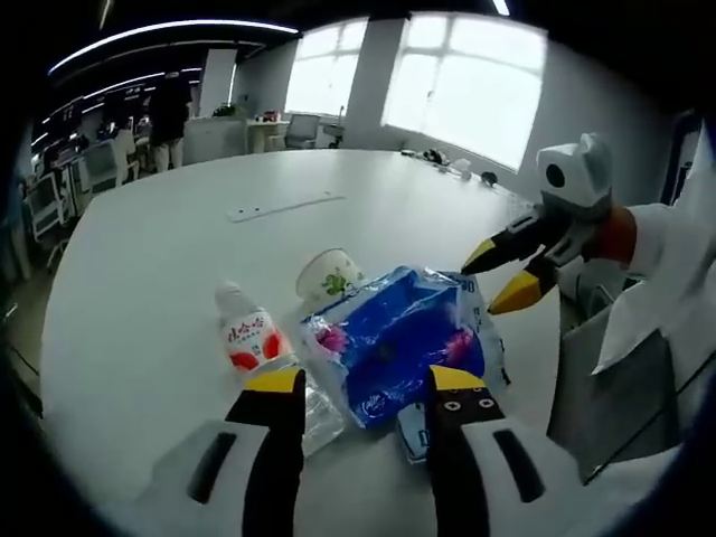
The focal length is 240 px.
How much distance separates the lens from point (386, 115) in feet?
8.23

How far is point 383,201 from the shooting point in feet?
1.98

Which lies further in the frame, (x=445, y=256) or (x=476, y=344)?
(x=445, y=256)

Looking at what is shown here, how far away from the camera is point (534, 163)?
166.0cm

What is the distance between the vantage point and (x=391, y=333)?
17.7cm

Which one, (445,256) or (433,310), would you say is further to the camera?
(445,256)

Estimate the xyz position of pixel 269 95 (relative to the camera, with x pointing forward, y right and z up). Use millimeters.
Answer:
(3735, -2041, 3629)

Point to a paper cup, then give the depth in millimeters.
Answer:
(326, 273), 237 millimeters

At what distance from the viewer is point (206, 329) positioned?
205 millimetres

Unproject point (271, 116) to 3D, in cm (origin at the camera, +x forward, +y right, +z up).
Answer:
(286.2, -142.9, 227.7)

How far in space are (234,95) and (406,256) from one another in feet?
20.76

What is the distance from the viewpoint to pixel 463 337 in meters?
0.21

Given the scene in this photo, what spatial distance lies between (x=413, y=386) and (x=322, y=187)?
55.8 cm

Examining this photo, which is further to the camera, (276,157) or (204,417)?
(276,157)

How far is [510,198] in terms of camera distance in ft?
4.10

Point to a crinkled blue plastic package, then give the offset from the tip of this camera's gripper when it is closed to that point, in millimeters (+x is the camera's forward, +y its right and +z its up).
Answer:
[392, 342], offset (55, 24, -10)

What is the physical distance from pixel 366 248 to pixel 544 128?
2343mm

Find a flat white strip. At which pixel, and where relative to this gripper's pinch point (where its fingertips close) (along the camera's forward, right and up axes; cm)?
(285, 207), offset (34.4, -16.5, 17.5)

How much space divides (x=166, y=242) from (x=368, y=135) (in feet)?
9.84

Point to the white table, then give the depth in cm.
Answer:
(169,256), 27.4 cm

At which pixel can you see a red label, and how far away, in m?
(252, 342), 0.154 m

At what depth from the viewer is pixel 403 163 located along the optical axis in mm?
1180
